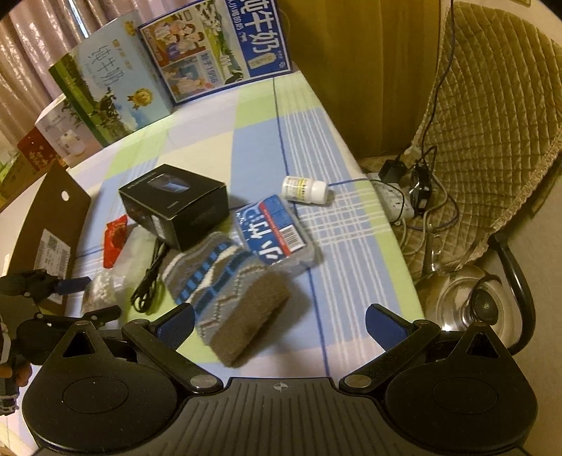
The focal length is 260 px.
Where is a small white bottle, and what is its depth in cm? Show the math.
Position in the image: (307, 190)
Edge pixels: (282, 187), (327, 193)
Size in pixels = √((327 − 282)² + (193 − 187)²) = 45 px
Real size ≈ 5.0 cm
Depth = focal length × real size / size in pixels = 260 × 5.0 / 45 = 28.9 cm
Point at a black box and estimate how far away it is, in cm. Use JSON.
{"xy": [178, 205], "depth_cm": 25.2}
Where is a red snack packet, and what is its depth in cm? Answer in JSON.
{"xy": [116, 232], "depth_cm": 31.3}
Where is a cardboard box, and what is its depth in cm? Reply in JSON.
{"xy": [80, 140], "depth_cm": 47.7}
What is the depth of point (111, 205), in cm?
38.7
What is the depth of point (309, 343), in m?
0.22
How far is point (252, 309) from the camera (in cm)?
20.1
